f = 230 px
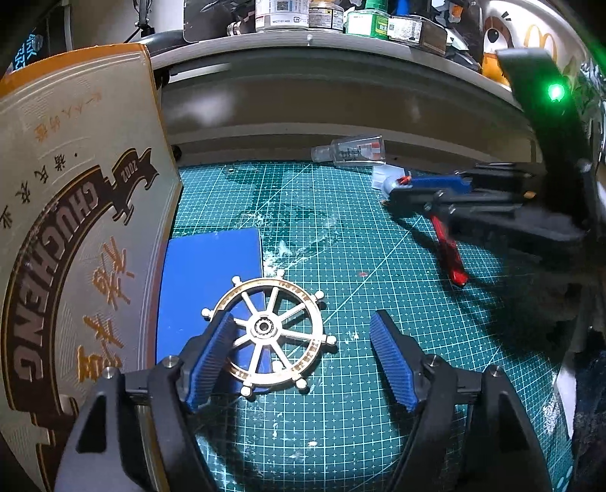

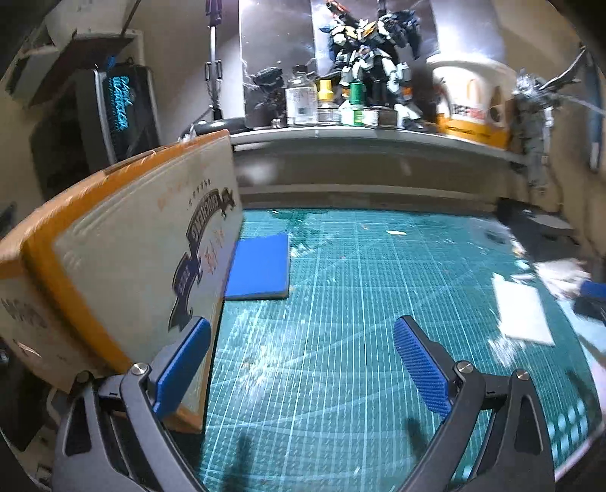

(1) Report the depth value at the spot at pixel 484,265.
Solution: 0.243 m.
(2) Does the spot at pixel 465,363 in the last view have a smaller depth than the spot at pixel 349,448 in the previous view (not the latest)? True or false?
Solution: True.
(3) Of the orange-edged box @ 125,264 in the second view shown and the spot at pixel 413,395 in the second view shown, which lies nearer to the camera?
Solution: The orange-edged box @ 125,264 in the second view shown.
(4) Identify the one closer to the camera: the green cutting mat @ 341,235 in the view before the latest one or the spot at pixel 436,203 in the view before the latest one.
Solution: The spot at pixel 436,203 in the view before the latest one.
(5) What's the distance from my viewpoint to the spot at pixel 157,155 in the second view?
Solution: 0.116 m.
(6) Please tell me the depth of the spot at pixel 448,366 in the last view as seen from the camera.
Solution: 0.064 m.
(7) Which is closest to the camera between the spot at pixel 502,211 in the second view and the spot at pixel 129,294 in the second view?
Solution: The spot at pixel 129,294 in the second view.
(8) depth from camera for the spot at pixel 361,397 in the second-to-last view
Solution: 0.105 m.
